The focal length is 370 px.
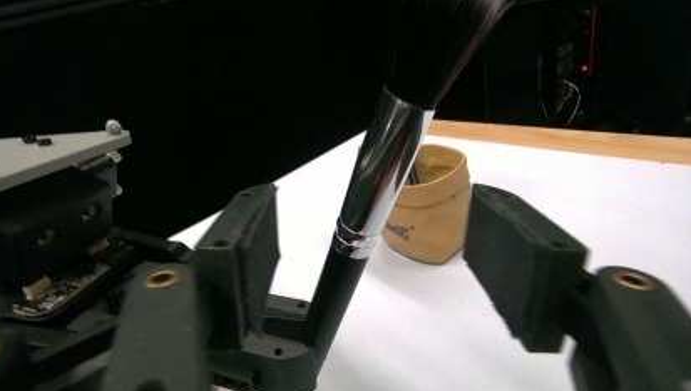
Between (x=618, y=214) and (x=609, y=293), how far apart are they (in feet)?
0.936

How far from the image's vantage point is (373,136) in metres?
0.086

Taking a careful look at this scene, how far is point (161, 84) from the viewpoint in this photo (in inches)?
35.59

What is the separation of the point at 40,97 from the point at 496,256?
1.023m

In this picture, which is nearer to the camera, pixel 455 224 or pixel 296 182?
pixel 455 224

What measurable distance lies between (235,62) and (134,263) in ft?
3.063

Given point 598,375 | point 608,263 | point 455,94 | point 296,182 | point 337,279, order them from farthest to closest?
point 455,94 > point 296,182 > point 608,263 > point 337,279 > point 598,375

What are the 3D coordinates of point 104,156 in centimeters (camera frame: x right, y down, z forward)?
(-10.7, -1.8, 15.9)

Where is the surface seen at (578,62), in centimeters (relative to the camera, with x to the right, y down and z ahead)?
(109.2, -62.6, 171.3)

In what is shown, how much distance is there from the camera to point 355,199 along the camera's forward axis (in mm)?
95

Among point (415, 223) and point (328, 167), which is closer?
point (415, 223)

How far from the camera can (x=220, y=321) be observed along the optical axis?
0.238 feet

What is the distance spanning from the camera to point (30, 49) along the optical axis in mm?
762

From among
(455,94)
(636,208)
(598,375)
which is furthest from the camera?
(455,94)

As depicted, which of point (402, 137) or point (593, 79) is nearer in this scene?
point (402, 137)

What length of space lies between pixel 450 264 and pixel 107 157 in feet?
0.798

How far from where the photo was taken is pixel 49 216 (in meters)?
0.129

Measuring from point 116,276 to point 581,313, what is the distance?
16.9 centimetres

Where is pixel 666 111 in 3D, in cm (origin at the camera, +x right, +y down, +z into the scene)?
(118.5, -31.2, 135.0)

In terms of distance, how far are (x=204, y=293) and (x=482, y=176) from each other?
1.240 feet

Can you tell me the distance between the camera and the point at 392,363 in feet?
0.750

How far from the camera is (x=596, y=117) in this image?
1726 mm

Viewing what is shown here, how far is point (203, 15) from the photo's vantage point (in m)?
0.924
